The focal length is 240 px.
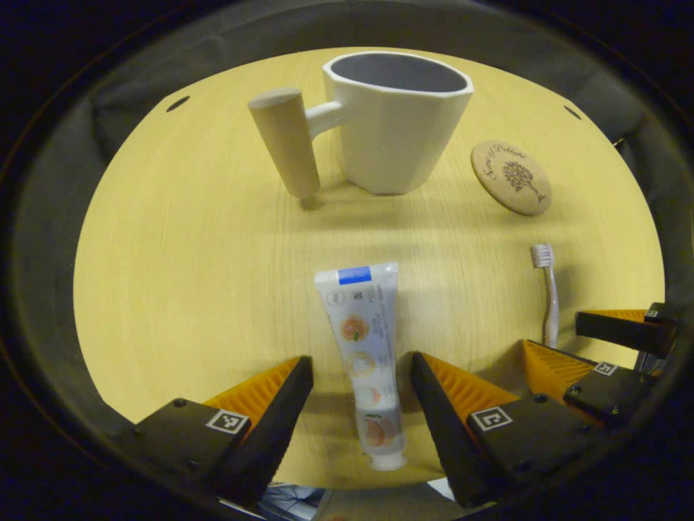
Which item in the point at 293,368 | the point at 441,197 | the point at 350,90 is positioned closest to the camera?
the point at 350,90

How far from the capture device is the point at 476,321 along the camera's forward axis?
14.0cm

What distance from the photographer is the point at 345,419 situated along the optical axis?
127mm

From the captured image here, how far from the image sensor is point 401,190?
16.0cm

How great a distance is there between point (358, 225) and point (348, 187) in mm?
37

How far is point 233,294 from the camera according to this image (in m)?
0.15

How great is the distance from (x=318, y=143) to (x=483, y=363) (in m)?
0.25

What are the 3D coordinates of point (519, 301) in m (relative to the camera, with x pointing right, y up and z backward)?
(0.135, -0.036, -0.140)

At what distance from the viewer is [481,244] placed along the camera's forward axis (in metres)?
0.15

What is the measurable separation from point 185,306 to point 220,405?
115 millimetres

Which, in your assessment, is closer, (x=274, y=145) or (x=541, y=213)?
(x=274, y=145)

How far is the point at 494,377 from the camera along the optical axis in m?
0.13

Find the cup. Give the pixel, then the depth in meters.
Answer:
(397, 119), 0.088 meters

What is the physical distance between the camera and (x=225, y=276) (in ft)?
0.52

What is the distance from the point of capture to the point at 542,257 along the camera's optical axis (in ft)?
0.46

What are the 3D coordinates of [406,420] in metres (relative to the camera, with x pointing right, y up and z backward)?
(0.042, -0.133, -0.124)

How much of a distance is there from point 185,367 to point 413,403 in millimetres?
187

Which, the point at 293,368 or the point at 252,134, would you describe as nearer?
the point at 293,368
